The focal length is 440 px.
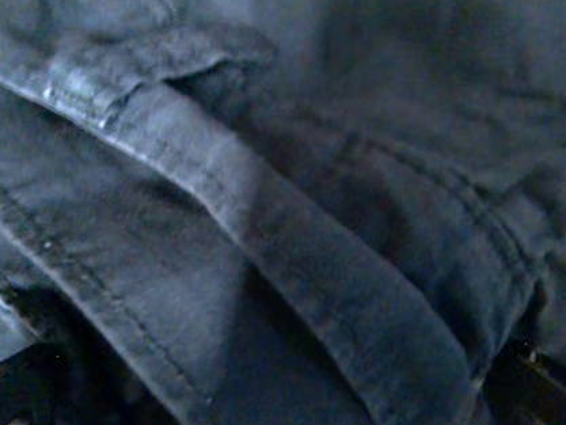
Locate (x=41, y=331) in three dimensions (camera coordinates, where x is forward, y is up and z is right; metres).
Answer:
(0.090, -0.025, -0.050)

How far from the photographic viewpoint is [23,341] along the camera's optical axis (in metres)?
0.094

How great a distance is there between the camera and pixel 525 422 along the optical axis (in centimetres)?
8.2

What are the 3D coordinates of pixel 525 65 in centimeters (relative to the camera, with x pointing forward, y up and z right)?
(11.7, 3.9, 6.4)

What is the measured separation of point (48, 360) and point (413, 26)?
11.8 centimetres

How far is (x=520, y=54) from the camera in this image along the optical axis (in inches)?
4.62

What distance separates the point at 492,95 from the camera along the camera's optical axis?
0.115 metres

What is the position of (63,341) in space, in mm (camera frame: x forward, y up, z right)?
(90, -27, -46)

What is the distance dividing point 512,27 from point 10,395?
0.143 meters

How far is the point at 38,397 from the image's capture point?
8.5 centimetres

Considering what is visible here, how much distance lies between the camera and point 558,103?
0.116 m

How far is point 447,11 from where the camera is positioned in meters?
0.118

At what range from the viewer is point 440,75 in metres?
0.116

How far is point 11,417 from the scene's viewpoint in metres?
0.077
